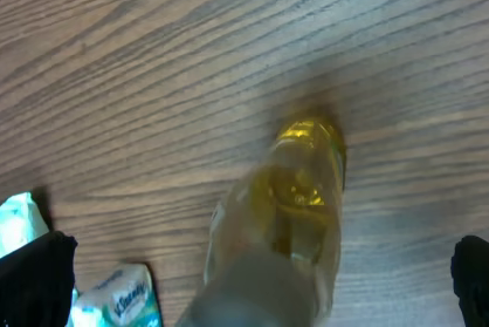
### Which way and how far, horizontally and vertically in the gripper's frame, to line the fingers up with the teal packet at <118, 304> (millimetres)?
It's 97 mm to the left and 135 mm down.

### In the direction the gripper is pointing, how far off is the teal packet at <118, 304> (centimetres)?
9.2 cm forward.

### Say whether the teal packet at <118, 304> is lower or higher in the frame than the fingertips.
In the frame, the teal packet at <118, 304> appears lower than the fingertips.

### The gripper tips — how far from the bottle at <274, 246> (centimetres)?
About 0.3 cm from the bottle at <274, 246>.

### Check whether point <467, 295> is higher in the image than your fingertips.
No.

